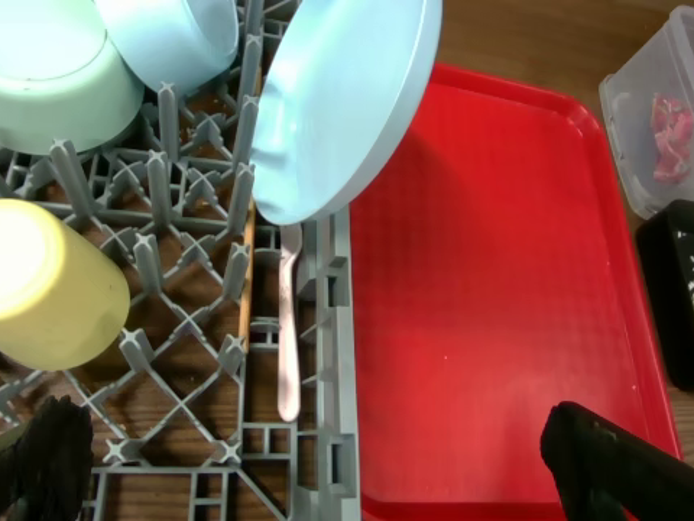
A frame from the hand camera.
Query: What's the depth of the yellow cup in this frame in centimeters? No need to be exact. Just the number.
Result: 20
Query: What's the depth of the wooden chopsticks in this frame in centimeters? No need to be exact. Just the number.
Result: 31
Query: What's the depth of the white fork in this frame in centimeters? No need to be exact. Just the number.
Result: 32
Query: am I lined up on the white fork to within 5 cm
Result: No
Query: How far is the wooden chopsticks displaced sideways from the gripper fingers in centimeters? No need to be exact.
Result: 5 to the left
